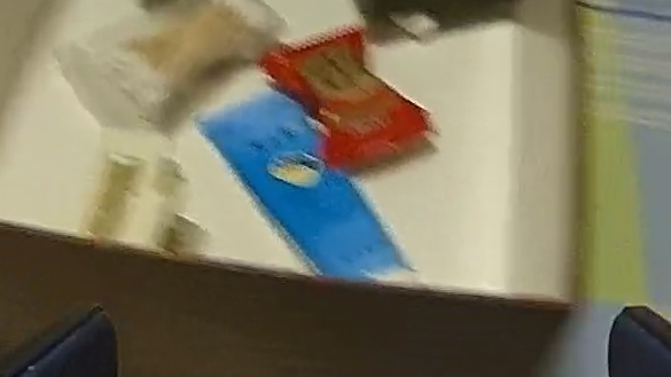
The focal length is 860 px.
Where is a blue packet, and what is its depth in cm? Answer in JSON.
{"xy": [302, 190], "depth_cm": 35.3}
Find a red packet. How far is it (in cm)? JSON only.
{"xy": [349, 97], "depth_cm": 36.7}
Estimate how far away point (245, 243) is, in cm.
34.9
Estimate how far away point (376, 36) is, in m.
0.423
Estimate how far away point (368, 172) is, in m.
0.371
